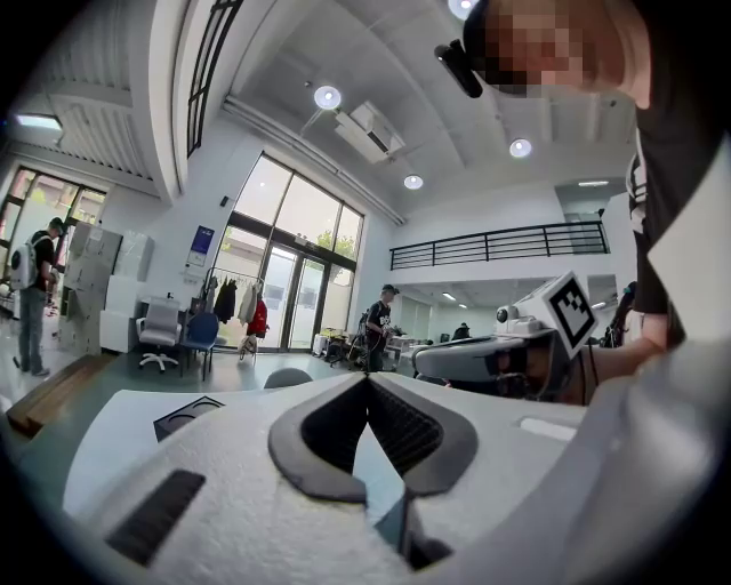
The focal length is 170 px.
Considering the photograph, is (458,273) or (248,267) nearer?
(248,267)

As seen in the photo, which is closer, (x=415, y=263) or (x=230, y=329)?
(x=230, y=329)

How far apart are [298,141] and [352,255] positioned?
3.278 metres

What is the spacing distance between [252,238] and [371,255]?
3.217 metres

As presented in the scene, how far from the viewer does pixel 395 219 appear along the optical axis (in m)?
5.518

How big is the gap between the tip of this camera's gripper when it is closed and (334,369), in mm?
3685

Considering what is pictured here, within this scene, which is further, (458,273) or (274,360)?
(458,273)

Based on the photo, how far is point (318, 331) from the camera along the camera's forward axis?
417.0 centimetres

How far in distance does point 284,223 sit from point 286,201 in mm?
554

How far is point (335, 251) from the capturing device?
4598 millimetres

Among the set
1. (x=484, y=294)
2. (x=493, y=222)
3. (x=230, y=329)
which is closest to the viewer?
(x=230, y=329)

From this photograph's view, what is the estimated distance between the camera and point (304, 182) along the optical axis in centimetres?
390.3

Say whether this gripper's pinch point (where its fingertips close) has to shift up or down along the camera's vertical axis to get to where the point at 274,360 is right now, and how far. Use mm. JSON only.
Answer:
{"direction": "down", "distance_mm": 1377}

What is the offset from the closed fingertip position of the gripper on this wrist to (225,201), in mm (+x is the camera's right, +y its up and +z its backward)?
(-2566, 1646, -2320)

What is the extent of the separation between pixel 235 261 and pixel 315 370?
2.636m

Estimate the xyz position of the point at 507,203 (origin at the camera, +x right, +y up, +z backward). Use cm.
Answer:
(373.4, 224.5, -352.1)

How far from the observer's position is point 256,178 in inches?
118.79

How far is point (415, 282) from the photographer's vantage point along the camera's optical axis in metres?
5.005

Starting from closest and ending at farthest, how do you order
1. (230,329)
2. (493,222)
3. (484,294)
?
(230,329)
(493,222)
(484,294)

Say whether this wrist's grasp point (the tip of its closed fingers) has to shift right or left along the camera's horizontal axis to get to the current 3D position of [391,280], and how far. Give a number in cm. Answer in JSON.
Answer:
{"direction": "right", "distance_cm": 80.4}

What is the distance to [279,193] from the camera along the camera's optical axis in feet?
11.293

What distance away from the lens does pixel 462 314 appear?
5860 millimetres

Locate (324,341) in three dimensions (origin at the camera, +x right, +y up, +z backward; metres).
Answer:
(-0.974, -1.239, -3.932)

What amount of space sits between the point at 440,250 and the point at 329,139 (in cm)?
427.6

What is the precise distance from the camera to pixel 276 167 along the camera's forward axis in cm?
334.2

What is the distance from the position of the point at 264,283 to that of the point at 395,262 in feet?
12.815

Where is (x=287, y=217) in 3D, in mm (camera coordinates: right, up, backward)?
(-1812, 1642, -3607)
